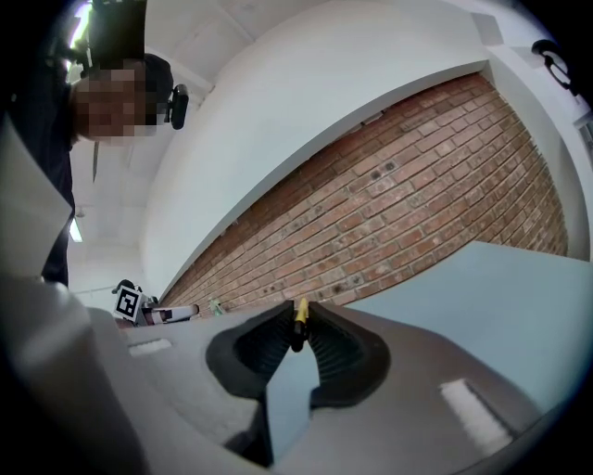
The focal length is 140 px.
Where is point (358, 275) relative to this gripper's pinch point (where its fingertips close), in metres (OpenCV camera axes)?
(0.253, 0.114, 0.455)

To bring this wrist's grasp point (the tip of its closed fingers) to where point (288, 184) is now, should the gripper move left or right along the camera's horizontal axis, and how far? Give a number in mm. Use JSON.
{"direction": "left", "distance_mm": 50}

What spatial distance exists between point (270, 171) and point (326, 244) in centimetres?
40.0

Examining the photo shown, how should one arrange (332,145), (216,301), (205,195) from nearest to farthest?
(332,145)
(205,195)
(216,301)

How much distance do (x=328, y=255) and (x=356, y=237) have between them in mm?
142

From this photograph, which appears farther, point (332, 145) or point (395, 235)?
point (332, 145)

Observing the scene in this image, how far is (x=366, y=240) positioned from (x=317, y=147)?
0.439 m

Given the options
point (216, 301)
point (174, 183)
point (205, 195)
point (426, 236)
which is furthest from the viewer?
point (174, 183)

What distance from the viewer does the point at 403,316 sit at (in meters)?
0.320

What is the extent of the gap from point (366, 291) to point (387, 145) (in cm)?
63.2

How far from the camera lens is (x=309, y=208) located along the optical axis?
2.100ft

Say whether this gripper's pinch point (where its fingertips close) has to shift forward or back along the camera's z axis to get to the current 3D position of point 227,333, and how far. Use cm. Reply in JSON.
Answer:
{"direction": "back", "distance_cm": 5.0}

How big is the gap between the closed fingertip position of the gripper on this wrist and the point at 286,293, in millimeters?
659

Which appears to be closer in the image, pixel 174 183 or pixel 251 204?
pixel 251 204

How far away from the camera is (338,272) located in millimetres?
596

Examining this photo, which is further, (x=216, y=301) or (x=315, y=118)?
(x=216, y=301)

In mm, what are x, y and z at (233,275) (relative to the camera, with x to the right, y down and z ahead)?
(-453, 267, 882)

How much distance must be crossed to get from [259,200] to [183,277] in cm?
135.6

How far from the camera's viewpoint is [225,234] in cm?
89.3

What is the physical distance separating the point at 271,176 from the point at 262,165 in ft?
0.211

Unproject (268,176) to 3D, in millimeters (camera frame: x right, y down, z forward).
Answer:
(-138, -256, 579)

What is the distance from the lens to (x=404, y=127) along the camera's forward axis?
0.439 metres

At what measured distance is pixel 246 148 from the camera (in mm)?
615

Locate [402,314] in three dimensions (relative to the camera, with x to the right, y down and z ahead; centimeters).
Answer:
(30.1, 23.4, 32.9)

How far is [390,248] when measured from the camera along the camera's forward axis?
19.85 inches

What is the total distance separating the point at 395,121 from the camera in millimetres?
452

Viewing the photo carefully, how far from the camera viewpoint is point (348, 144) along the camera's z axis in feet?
1.796
